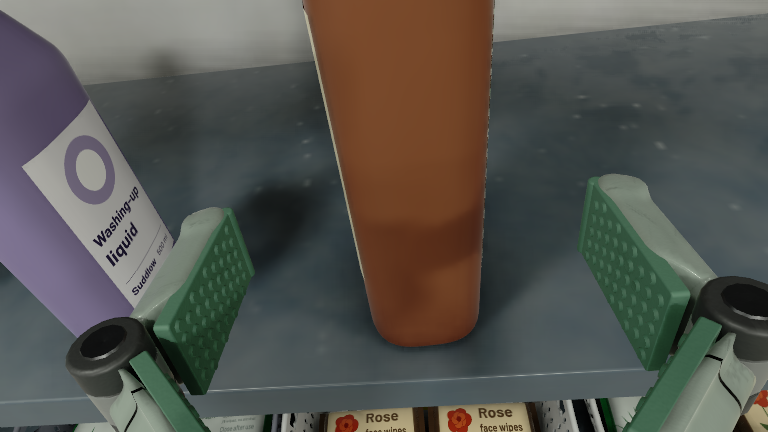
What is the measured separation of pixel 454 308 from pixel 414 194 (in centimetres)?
8.2

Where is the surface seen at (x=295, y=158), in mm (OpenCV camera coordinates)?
(-77, -50, 411)

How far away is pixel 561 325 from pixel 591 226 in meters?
0.157

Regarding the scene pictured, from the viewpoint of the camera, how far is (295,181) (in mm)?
387

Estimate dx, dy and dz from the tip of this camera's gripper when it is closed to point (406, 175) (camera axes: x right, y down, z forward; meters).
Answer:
(0.001, -0.018, 0.042)

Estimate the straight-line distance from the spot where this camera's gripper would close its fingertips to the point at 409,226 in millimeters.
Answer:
61

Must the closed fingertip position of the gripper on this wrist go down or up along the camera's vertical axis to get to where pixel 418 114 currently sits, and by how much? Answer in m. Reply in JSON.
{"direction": "up", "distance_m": 0.037}

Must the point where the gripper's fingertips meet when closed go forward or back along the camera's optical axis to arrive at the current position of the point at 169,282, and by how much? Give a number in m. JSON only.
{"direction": "back", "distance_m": 0.029}

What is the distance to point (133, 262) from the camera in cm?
25.6

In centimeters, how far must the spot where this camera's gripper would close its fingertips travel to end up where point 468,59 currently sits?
5.9

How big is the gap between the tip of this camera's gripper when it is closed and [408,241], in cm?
6.8

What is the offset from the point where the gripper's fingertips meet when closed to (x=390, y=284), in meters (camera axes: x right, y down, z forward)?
(-0.004, 0.030, 0.089)

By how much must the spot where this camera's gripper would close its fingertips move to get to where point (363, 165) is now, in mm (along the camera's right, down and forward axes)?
(-15, -22, 42)

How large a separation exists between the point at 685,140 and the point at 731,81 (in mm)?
110

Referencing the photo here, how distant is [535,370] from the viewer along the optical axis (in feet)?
0.813

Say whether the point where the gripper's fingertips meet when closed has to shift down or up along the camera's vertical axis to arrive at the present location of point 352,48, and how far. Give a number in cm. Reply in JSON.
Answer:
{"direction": "up", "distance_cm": 5.4}

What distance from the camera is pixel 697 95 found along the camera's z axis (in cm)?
41.4

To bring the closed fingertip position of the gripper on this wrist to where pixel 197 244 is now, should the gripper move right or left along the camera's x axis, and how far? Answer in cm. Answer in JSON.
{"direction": "left", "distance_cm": 5.4}

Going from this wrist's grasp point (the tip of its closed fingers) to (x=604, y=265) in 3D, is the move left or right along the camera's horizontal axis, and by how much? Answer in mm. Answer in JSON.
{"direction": "right", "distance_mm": 48}

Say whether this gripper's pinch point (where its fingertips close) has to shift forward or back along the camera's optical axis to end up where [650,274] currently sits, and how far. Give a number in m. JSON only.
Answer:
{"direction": "back", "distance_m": 0.040}
